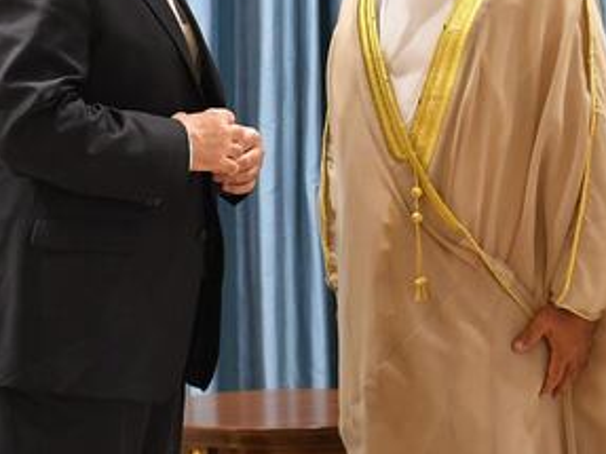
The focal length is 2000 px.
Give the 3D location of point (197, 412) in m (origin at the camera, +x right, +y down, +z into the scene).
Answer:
(-0.20, 0.35, 3.80)

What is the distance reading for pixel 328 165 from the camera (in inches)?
138

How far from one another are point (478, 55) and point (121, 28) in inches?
25.2

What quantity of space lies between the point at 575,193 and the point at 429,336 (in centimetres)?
32

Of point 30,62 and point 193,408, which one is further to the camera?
point 193,408

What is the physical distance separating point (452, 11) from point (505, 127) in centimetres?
21

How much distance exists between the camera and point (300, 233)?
4665mm

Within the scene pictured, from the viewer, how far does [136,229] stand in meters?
2.81

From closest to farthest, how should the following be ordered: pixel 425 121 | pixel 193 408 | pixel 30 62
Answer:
pixel 30 62
pixel 425 121
pixel 193 408

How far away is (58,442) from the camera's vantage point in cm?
279

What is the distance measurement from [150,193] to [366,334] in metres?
0.64

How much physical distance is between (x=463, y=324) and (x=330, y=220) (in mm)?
432

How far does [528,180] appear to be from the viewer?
319 centimetres

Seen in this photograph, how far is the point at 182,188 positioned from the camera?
9.09 ft

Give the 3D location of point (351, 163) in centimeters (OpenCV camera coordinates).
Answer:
(8, -10, 330)

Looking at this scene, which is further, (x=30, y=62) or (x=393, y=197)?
(x=393, y=197)

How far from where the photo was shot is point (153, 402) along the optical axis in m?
2.83

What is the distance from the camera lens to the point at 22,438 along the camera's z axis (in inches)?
110

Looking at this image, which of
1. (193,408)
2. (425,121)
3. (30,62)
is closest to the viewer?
(30,62)

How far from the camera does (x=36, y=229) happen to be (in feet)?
9.00

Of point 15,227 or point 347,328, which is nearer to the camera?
point 15,227

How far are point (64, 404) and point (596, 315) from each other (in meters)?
0.87

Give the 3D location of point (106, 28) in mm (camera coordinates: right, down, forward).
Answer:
(-278, -281, 2819)
